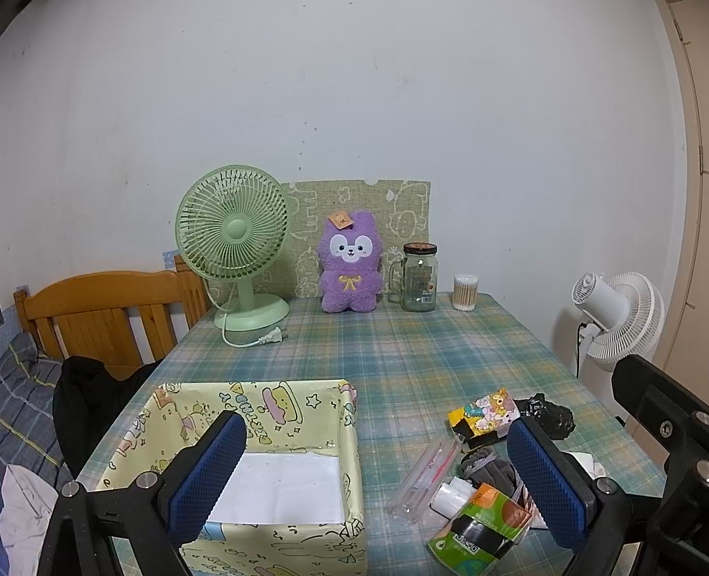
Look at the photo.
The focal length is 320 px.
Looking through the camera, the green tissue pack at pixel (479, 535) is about 7 inches away.
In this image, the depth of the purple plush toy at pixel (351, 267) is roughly 26 inches.
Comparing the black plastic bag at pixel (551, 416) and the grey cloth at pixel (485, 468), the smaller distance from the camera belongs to the grey cloth.
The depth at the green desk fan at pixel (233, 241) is 20 inches.
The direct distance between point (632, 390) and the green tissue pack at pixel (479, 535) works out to 7 inches.
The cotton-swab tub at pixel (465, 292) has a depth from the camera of 26 inches.
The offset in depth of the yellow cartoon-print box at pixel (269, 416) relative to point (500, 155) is -16 inches.
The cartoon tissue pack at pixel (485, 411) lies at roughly 12 inches from the camera.
